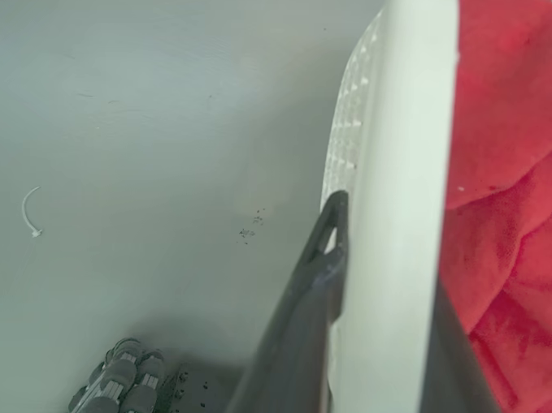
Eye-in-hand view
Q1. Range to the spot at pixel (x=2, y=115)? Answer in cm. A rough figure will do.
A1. 35 cm

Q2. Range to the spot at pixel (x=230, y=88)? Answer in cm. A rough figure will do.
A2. 35 cm

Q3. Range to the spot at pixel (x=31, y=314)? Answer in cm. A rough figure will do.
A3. 37 cm

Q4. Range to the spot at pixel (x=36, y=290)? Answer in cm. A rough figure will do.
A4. 37 cm

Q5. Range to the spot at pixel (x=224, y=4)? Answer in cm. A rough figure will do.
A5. 34 cm

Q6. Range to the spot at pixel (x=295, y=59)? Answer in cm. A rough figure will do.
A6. 35 cm

